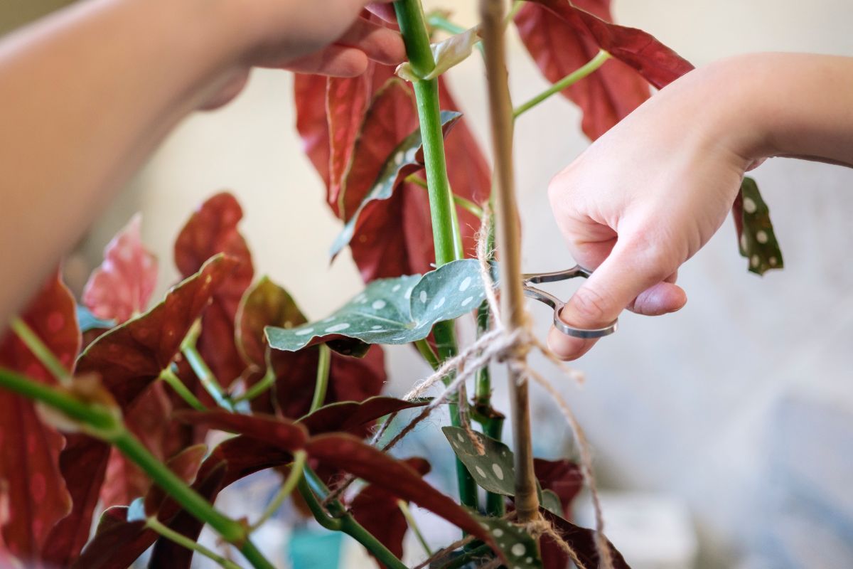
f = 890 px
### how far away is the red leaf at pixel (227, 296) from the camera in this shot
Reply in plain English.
From the lens, the red leaf at pixel (227, 296) is about 0.480 m away.

